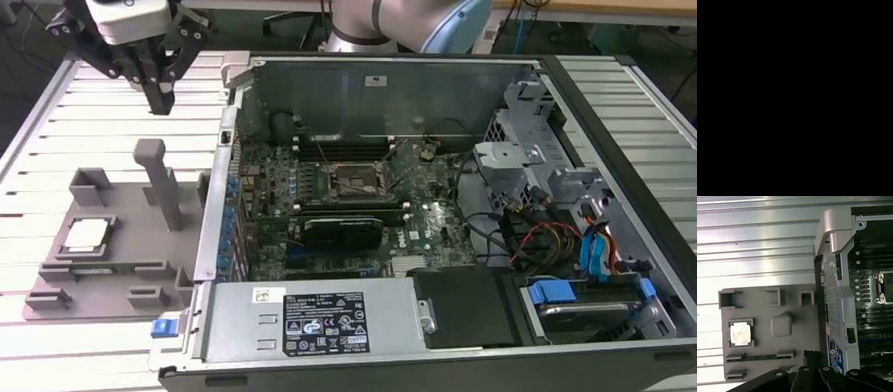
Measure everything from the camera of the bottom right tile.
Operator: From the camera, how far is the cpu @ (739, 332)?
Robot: Depth: 35.3 cm.
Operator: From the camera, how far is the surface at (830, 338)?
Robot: Depth: 34.9 cm.
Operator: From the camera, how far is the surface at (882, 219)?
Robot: Depth: 21.0 cm.
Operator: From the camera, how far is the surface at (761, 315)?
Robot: Depth: 36.8 cm.
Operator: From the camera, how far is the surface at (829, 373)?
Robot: Depth: 10.6 cm.
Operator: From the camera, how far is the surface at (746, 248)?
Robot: Depth: 38.4 cm.
